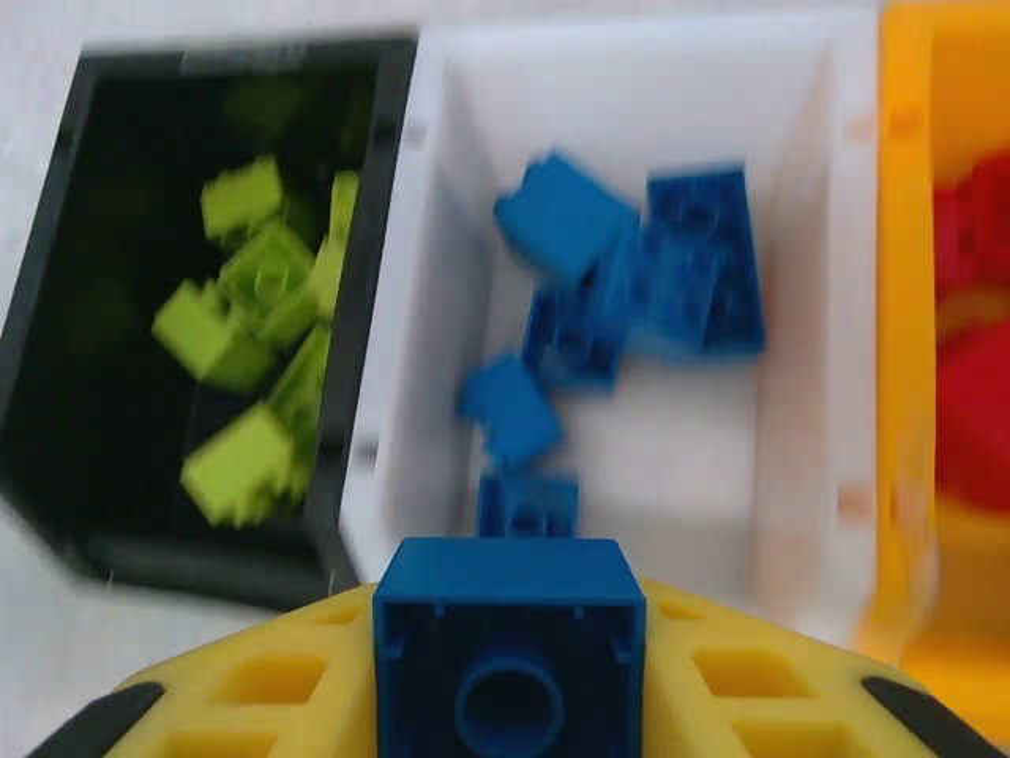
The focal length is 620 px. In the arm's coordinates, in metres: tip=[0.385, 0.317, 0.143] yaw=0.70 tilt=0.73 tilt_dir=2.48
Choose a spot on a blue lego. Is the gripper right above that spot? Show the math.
Blue lego: pixel (510, 640)
Where the gripper would land: (507, 615)
Gap right in the picture ≈ 0.004 m
Gap up in the picture ≈ -0.001 m
Picture right, in the arm's axes = (cos(yaw), sin(yaw)) = (cos(0.70), sin(0.70)) = (0.765, 0.644)
Picture up, in the arm's axes = (-sin(yaw), cos(yaw)) = (-0.644, 0.765)
Move = gap right · picture right + gap up · picture up = 0.004 · (0.765, 0.644) + (-0.001) · (-0.644, 0.765) = (0.004, 0.002) m
New position = tip + move = (0.385, 0.317) + (0.004, 0.002) = (0.389, 0.319) m
Distance to move = √(0.004² + 0.002²) = 0.004 m
Lined up (within 0.02 m)? 0.004 < 0.02, so yes
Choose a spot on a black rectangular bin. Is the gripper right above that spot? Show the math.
Black rectangular bin: pixel (103, 417)
Where the gripper would land: (507, 615)
Gap right in the picture ≈ -0.161 m
Gap up in the picture ≈ 0.054 m
Picture right, in the arm's axes = (cos(yaw), sin(yaw)) = (cos(0.70), sin(0.70)) = (0.765, 0.644)
Picture up, in the arm's axes = (-sin(yaw), cos(yaw)) = (-0.644, 0.765)
Move = gap right · picture right + gap up · picture up = -0.161 · (0.765, 0.644) + 0.054 · (-0.644, 0.765) = (-0.158, -0.062) m
New position = tip + move = (0.385, 0.317) + (-0.158, -0.062) = (0.227, 0.255) m
Distance to move = √((-0.158)² + (-0.062)²) = 0.170 m
Lined up (within 0.02 m)? 0.170 ≥ 0.02, so no
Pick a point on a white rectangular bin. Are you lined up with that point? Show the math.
White rectangular bin: pixel (728, 472)
Where the gripper would land: (507, 615)
Gap right in the picture ≈ 0.053 m
Gap up in the picture ≈ 0.033 m
Picture right, in the arm's axes = (cos(yaw), sin(yaw)) = (cos(0.70), sin(0.70)) = (0.765, 0.644)
Picture up, in the arm's axes = (-sin(yaw), cos(yaw)) = (-0.644, 0.765)
Move = gap right · picture right + gap up · picture up = 0.053 · (0.765, 0.644) + 0.033 · (-0.644, 0.765) = (0.019, 0.059) m
New position = tip + move = (0.385, 0.317) + (0.019, 0.059) = (0.404, 0.376) m
Distance to move = √(0.019² + 0.059²) = 0.062 m
Lined up (within 0.02 m)? 0.062 ≥ 0.02, so no
